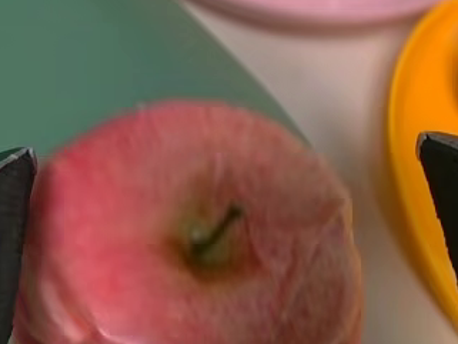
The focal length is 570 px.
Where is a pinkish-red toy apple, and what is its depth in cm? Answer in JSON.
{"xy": [189, 323], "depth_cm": 8.8}
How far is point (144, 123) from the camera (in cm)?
10.8
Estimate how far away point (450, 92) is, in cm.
20.6
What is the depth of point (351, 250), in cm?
10.2
